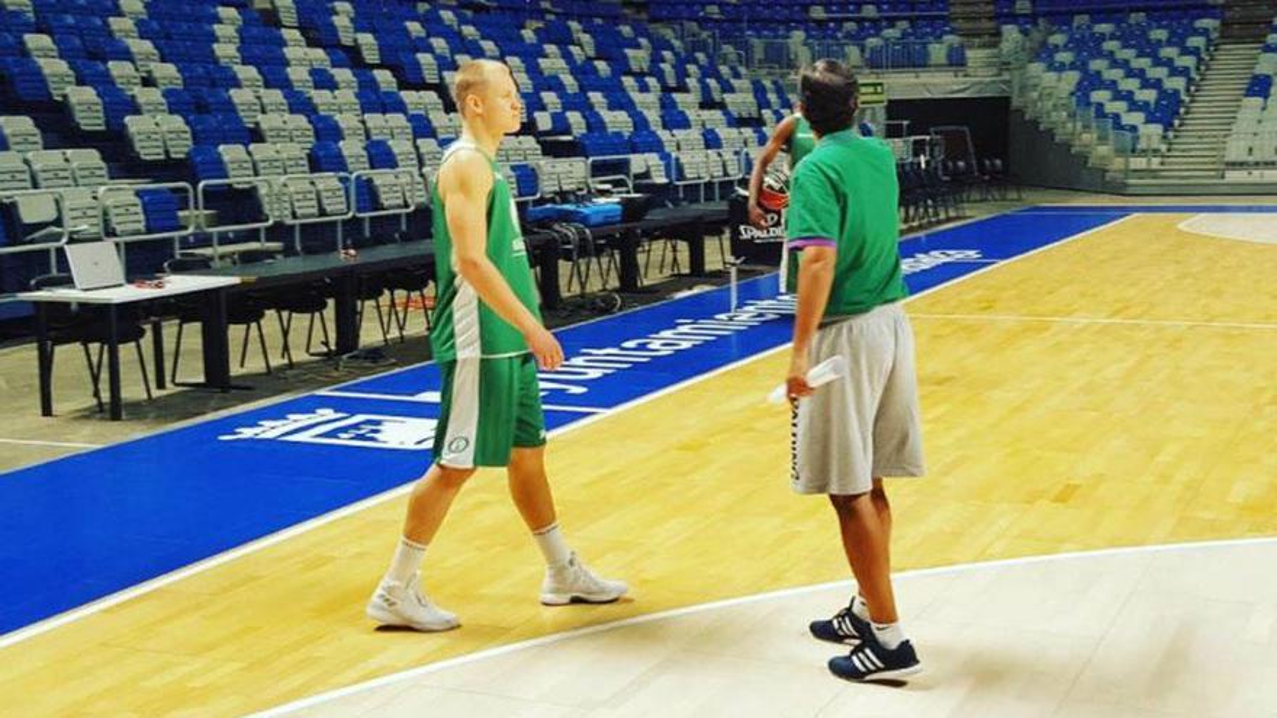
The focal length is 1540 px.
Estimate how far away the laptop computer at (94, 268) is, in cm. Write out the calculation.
Edge pixels: (68, 268), (122, 261)
True size ~ 28.5 cm
Apparent size = sqrt((122 - 68)**2 + (268 - 261)**2) = 54 px
Depth = focal length * true size / apparent size = 1540 * 28.5 / 54 = 812.8 cm
